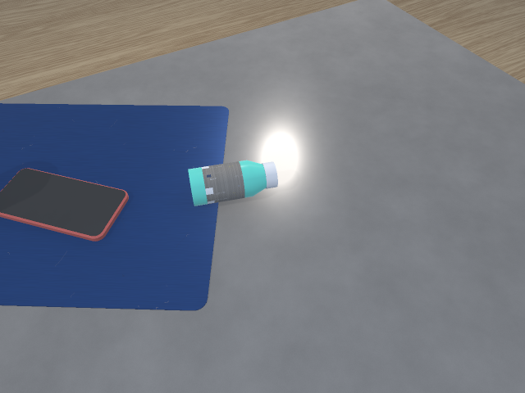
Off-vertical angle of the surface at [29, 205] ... 90 deg
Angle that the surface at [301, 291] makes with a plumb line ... 90 deg
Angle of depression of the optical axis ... 50 deg
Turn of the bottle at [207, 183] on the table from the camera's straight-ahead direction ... 77 deg
